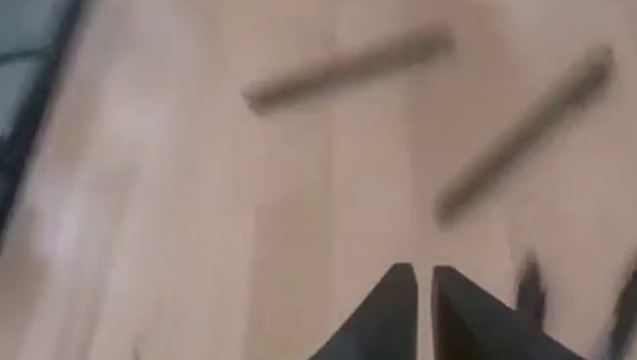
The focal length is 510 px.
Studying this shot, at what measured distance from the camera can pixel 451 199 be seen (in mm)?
282

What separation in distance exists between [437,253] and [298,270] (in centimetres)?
7.8

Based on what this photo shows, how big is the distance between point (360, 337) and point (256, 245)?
24.0 cm

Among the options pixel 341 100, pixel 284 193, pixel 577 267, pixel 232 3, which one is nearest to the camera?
pixel 577 267

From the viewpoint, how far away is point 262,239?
1.009ft

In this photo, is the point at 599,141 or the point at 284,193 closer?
the point at 599,141

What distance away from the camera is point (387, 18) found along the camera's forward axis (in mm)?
379

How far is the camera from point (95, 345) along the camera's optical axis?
0.304m

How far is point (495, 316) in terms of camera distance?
75 mm

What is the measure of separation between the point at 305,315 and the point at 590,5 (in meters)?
0.271

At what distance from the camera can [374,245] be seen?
0.281 m

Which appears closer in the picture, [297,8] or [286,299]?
[286,299]

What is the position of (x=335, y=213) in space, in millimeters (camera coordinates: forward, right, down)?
(301, 10, 20)

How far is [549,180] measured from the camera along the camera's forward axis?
0.269 meters

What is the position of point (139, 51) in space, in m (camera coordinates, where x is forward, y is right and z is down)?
(0.450, -0.147, -0.106)

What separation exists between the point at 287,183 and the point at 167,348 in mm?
117

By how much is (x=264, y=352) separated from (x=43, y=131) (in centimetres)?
27.9

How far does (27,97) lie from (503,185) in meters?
0.392

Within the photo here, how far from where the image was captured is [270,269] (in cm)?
29.4

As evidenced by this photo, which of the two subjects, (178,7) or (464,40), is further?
(178,7)

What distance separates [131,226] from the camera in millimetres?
346

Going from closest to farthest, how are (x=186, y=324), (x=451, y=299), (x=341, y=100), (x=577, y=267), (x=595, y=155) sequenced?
1. (x=451, y=299)
2. (x=577, y=267)
3. (x=595, y=155)
4. (x=186, y=324)
5. (x=341, y=100)

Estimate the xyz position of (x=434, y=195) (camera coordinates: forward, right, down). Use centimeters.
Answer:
(28.7, 6.6, 0.9)
